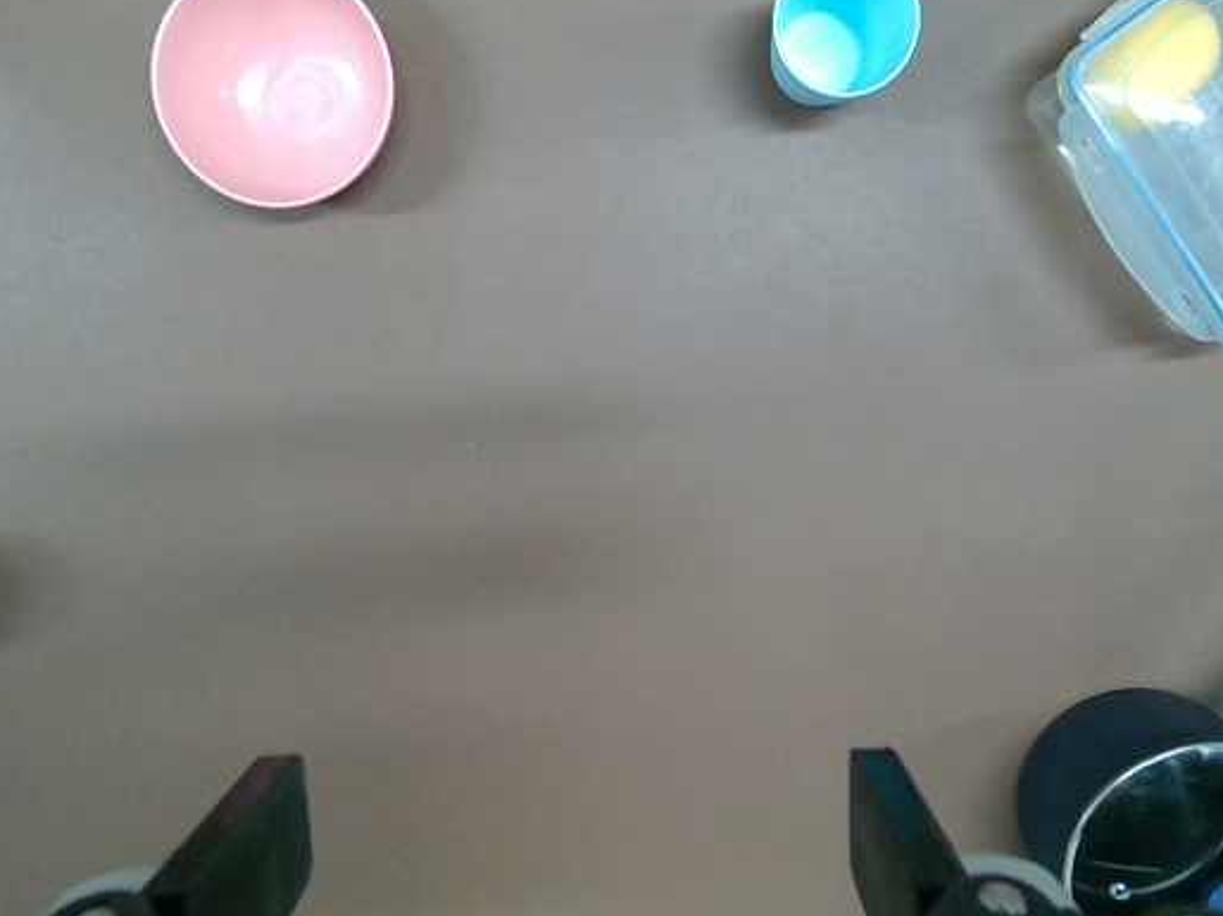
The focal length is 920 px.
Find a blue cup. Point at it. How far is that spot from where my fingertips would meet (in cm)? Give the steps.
Where the fingertips would meet: at (582, 762), depth ~ 16.4 cm
Blue cup: at (845, 20), depth ~ 54.2 cm
Ahead = object depth - fingertip depth = 54.2 - 16.4 = 37.8 cm
Right of the fingertips ~ 13.0 cm
Down from the fingertips ~ -30.1 cm
Distance = sqrt(ahead**2 + right**2 + down**2) = sqrt(37.8**2 + 13.0**2 + (-30.1)**2) = 50.0 cm
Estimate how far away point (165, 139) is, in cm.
55.7
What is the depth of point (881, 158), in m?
0.56
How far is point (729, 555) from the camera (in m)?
0.60
